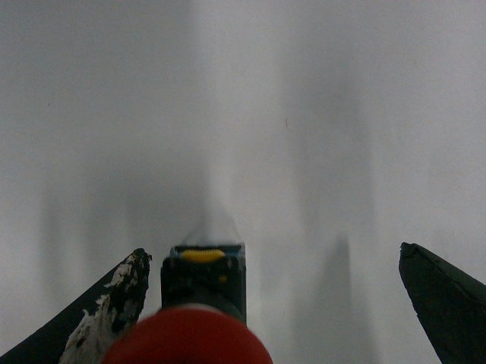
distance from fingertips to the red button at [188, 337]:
46 millimetres
